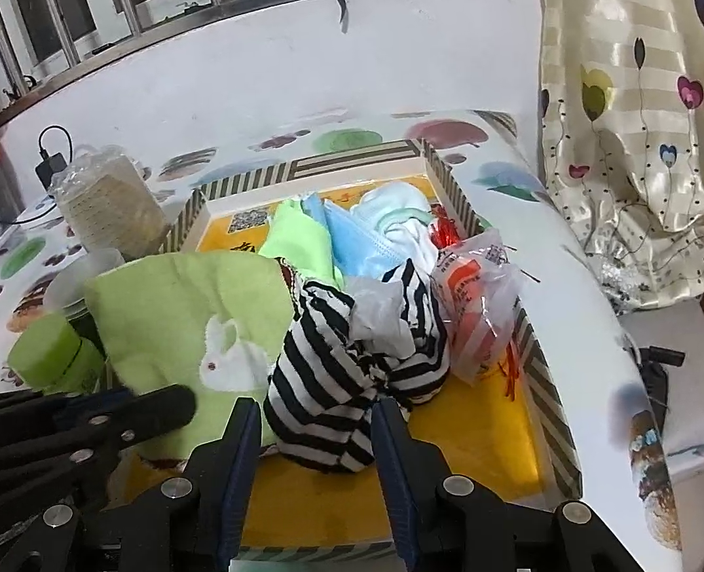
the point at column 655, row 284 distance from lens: 19.8in
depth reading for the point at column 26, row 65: 21.2in
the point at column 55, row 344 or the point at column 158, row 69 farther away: The point at column 158, row 69
